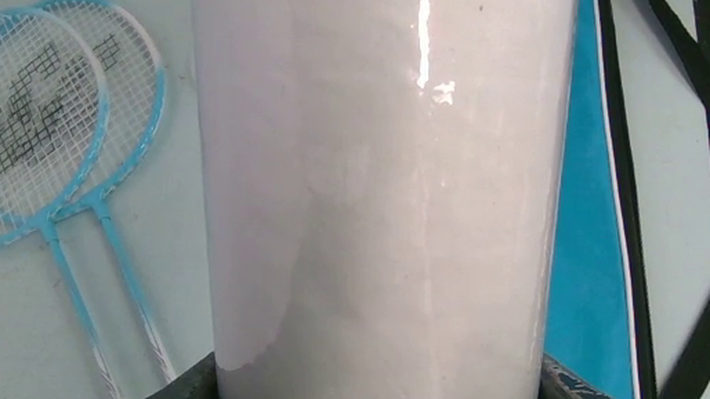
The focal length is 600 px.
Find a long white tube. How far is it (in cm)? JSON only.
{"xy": [386, 58], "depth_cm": 7.7}
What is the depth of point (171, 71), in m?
0.495
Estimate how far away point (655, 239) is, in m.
0.362
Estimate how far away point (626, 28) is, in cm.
41.6
